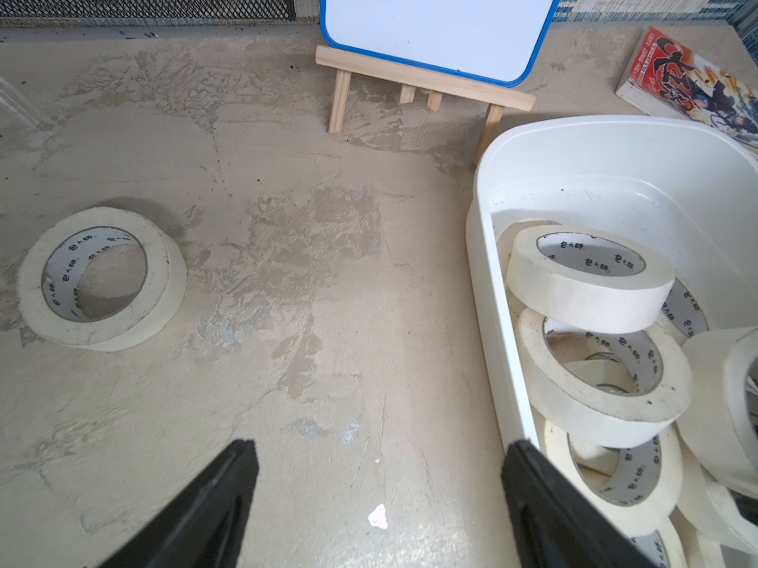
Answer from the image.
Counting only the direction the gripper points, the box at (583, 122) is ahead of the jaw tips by 27 centimeters.
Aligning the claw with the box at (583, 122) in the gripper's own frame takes 19 centimeters to the right and 7 centimeters up.
